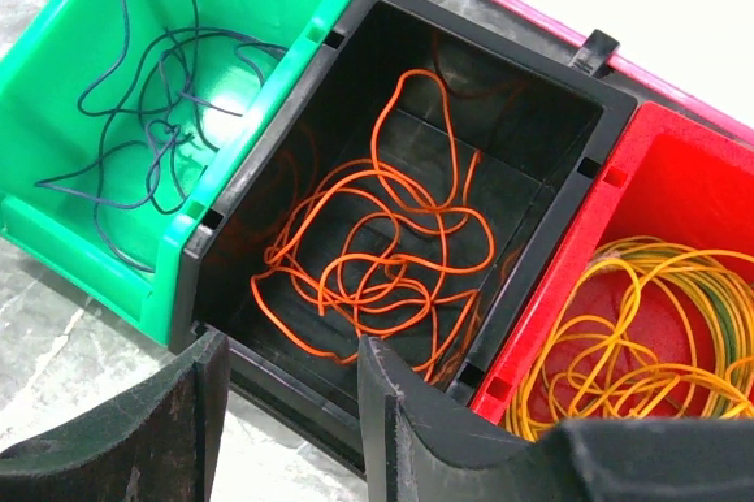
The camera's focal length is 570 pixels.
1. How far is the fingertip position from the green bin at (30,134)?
19.6 centimeters.
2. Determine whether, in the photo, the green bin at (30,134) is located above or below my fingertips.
Above.
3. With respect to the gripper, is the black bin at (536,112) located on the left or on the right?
Right.
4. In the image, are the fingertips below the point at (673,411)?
No.
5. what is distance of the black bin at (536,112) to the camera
23.6 centimeters.
